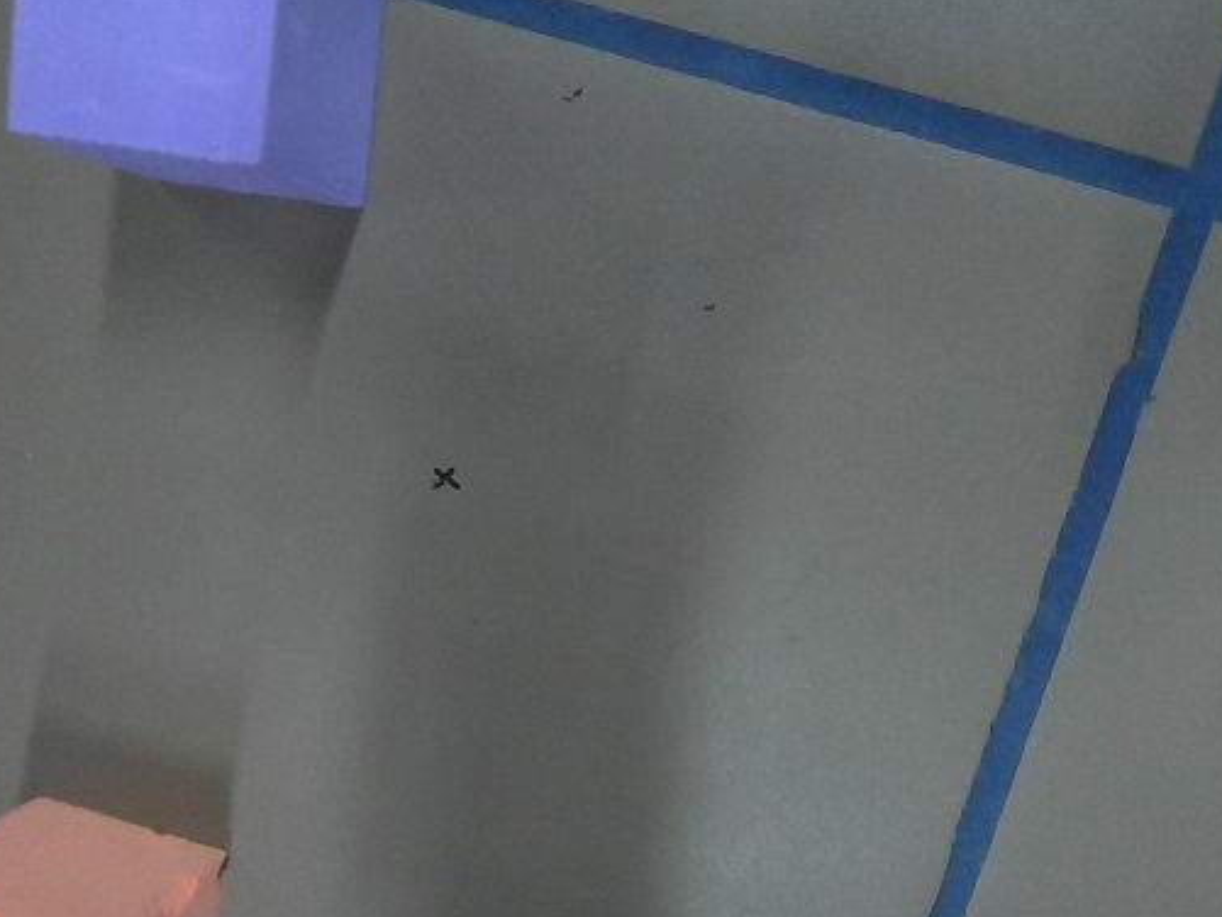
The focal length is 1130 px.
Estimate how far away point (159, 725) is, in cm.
32.4
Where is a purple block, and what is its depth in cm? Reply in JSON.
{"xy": [210, 67], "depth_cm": 24.0}
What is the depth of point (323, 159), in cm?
27.1
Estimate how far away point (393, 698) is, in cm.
31.6
